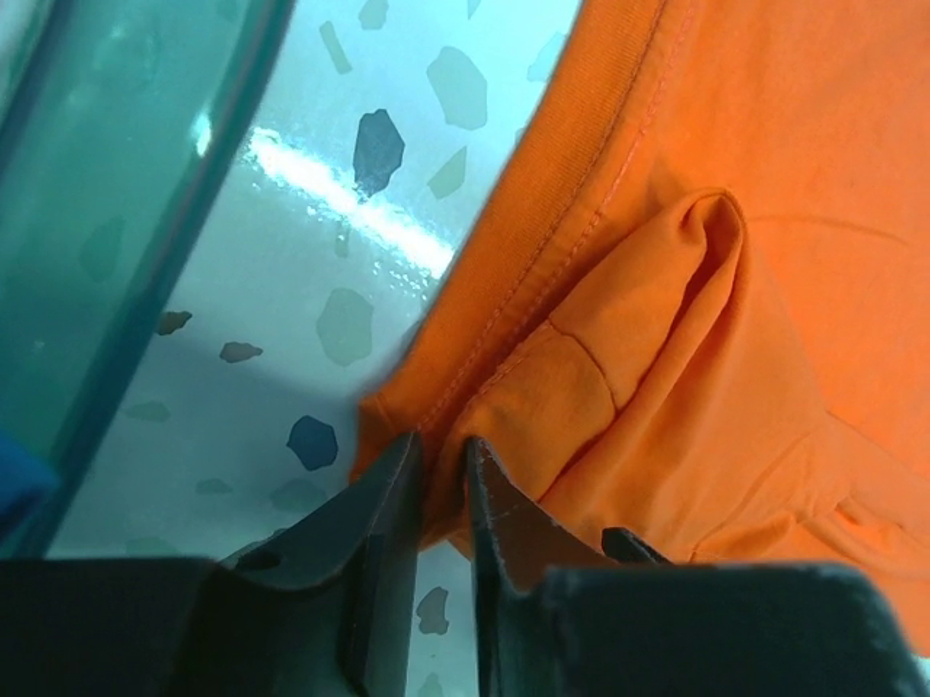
side shift to align with the orange cloth at column 689, row 366: Right: 7.2 cm
fingertip plane to the orange cloth at column 689, row 366: 2.8 cm
